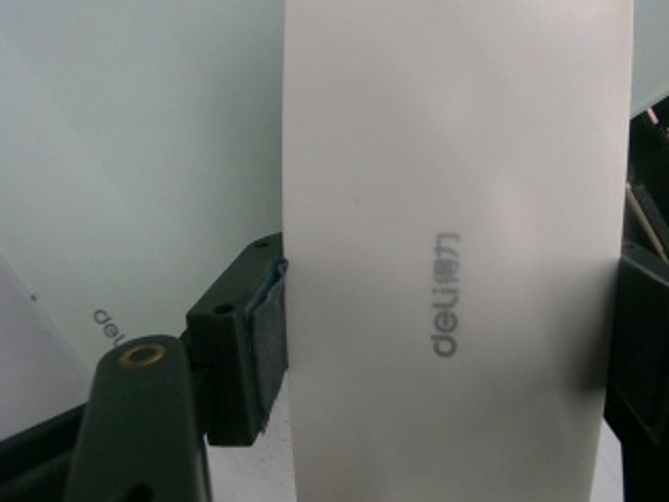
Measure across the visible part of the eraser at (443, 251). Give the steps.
True span ~ 6.3 cm
Endpoints: (287, 251), (619, 251)
Apparent span = 619 - 287 = 332 px
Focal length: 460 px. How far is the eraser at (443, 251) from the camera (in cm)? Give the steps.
Depth = focal length * true span / apparent span = 460 * 6.3 / 332 = 8.7 cm
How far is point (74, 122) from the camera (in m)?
0.110
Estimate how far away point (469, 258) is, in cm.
8.5
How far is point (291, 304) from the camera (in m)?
0.087
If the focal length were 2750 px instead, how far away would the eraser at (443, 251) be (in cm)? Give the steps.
Depth = focal length * true span / apparent span = 2750 * 6.3 / 332 = 52.2 cm
